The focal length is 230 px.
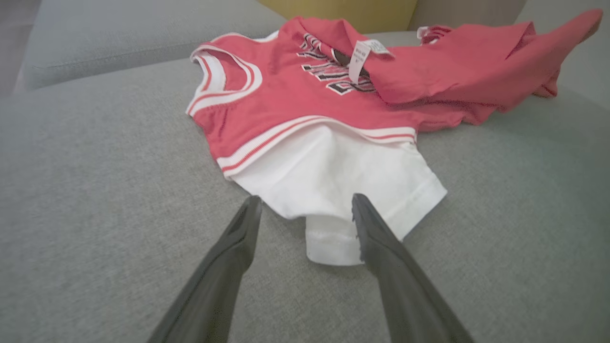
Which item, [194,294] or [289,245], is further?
[289,245]

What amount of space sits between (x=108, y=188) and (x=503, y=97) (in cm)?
33.2

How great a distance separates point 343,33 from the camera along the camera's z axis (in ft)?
0.83

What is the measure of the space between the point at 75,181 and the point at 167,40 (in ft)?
1.31

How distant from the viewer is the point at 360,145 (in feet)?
0.56

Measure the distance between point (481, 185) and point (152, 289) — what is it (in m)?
0.23

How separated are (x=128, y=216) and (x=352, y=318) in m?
0.14

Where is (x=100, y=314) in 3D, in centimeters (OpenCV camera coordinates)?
(-9.4, 6.1, 10.1)

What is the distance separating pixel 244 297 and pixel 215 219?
0.05 m

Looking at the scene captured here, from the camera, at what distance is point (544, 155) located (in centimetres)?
22.1

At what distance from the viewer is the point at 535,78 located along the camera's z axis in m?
0.21

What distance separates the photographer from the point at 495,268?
0.14 metres

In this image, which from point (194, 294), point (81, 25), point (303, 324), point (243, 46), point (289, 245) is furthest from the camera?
point (81, 25)

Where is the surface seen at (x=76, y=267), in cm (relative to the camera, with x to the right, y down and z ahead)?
(-11.5, 4.3, 11.2)

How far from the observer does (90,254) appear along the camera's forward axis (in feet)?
0.38

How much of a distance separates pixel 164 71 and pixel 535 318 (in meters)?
0.39

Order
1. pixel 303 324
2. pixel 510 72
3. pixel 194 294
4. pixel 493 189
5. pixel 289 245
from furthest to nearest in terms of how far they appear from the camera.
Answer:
pixel 510 72 > pixel 493 189 > pixel 289 245 > pixel 303 324 > pixel 194 294

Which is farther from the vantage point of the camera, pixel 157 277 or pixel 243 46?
pixel 243 46

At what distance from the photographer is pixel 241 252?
0.263ft

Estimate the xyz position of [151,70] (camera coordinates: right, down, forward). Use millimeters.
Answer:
(-177, -128, 261)

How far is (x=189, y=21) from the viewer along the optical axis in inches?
17.95

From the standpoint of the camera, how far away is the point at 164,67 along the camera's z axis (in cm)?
26.8

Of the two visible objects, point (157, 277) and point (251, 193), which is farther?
point (251, 193)
